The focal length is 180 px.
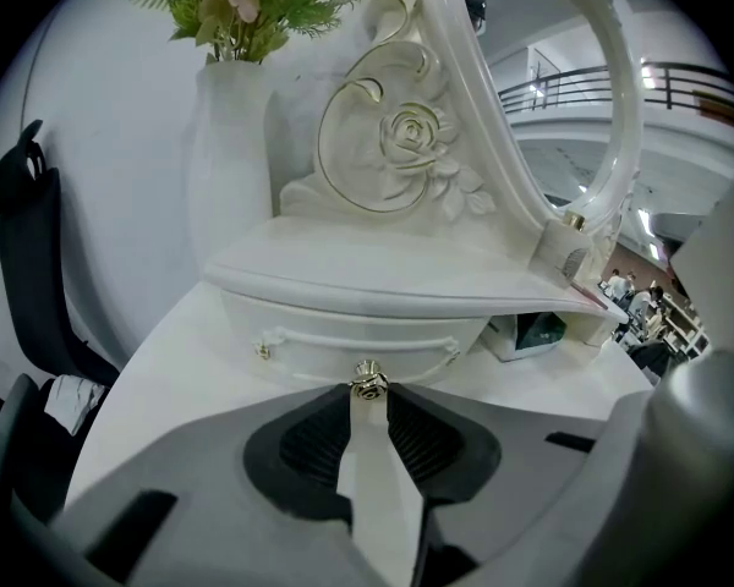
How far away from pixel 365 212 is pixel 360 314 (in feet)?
0.44

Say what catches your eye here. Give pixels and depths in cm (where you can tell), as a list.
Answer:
- small gold knob (367, 383)
- small drawer (356, 339): 10.5 cm

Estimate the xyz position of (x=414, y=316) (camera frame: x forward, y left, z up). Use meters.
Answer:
(0.100, -0.026, -0.012)

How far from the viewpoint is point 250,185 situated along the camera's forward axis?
148 mm

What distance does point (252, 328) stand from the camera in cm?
11.0

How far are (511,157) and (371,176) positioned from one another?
16.6cm

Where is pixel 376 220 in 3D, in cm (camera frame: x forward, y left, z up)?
(19.5, -1.0, 8.0)

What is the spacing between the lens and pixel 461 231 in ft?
0.70

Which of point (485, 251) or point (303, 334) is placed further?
point (485, 251)

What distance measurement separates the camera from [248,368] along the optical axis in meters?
0.14

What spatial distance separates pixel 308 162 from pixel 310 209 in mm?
51

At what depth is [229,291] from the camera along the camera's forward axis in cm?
8.6

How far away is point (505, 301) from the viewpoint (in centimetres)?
10.9

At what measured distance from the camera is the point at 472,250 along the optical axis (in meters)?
0.22

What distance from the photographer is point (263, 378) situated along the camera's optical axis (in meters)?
0.14

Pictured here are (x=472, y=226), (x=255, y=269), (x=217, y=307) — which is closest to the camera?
(x=255, y=269)

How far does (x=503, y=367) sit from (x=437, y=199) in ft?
0.69

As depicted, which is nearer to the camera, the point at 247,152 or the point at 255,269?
the point at 255,269
